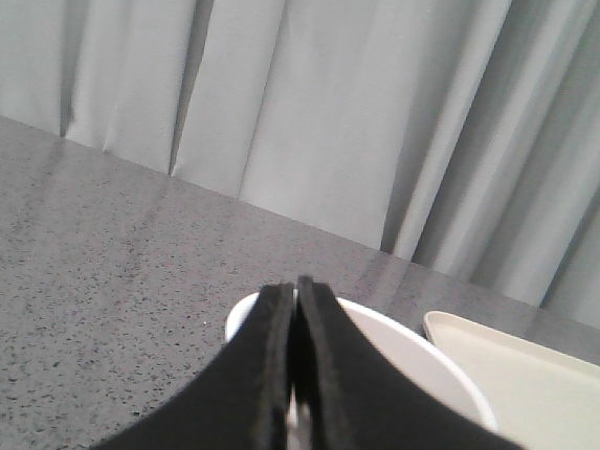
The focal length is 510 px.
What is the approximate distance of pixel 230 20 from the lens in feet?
1.846

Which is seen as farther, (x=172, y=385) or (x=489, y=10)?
(x=489, y=10)

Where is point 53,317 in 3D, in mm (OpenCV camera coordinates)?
(-137, 51, 290)

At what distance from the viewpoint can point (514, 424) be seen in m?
0.353

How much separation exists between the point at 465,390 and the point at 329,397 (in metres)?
0.134

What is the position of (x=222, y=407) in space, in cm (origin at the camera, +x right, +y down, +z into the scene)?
(-1.0, 2.4, 6.9)

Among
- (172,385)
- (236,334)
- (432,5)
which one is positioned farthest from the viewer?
(432,5)

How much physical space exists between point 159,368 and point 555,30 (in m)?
0.553

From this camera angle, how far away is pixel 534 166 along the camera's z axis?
2.125 feet

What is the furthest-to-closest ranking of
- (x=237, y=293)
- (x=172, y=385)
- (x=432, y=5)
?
(x=432, y=5) > (x=237, y=293) > (x=172, y=385)

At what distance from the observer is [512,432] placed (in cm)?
34.1

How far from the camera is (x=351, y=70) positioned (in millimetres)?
589

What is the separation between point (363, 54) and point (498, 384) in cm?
37.0

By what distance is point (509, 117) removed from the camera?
611 mm

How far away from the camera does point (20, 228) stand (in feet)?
1.222

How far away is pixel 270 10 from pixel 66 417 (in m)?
0.472

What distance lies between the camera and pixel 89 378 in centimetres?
25.5

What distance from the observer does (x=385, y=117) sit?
23.53 inches

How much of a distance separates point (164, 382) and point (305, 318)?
194 millimetres

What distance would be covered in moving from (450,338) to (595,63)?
391 millimetres

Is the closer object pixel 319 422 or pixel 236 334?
pixel 319 422

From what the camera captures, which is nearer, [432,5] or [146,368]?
[146,368]

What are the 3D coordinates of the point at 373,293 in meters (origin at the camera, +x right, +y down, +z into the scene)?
(0.070, 0.066, 0.498)
